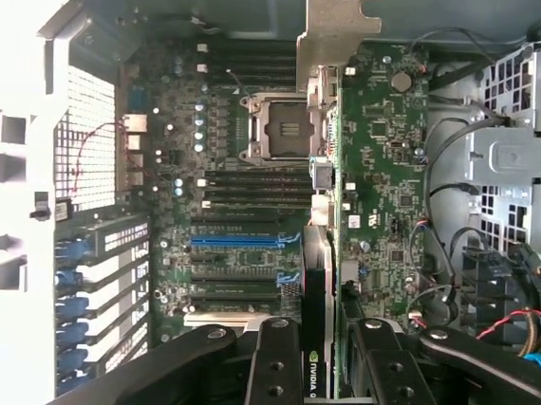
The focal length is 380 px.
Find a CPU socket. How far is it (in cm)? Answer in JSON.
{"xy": [286, 130], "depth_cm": 38.3}
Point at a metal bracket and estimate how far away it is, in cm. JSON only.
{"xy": [503, 156], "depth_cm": 30.9}
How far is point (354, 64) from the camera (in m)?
0.382
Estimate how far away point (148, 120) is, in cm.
36.7
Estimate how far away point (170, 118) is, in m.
0.383
